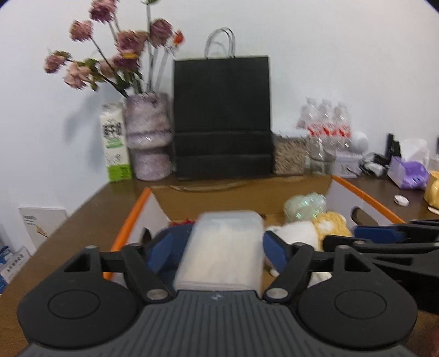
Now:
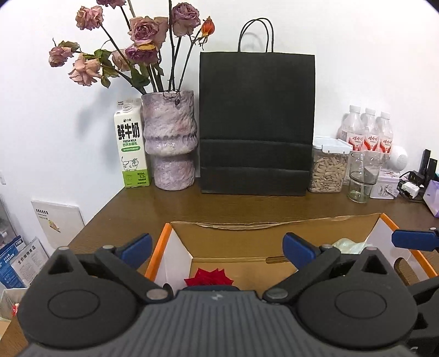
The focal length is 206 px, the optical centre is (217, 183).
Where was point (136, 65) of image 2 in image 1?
[119, 72]
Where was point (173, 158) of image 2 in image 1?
[151, 151]
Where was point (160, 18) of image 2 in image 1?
[140, 32]
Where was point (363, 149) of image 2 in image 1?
[322, 134]
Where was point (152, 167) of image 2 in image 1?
[133, 161]
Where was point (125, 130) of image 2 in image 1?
[109, 128]
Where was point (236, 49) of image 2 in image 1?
[203, 56]
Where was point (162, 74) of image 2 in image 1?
[141, 79]
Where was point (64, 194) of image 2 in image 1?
[50, 197]
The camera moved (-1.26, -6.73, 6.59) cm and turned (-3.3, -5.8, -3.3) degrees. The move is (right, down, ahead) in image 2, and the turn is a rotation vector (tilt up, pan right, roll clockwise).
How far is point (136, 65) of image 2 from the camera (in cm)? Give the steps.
Match in image 1: (119, 72)
Lens distortion: too large to triangulate
Estimated depth ≈ 41.1 cm
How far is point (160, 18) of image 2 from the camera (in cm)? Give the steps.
Match in image 1: (140, 32)
Lens distortion: too large to triangulate
Estimated depth ≈ 28.0 cm
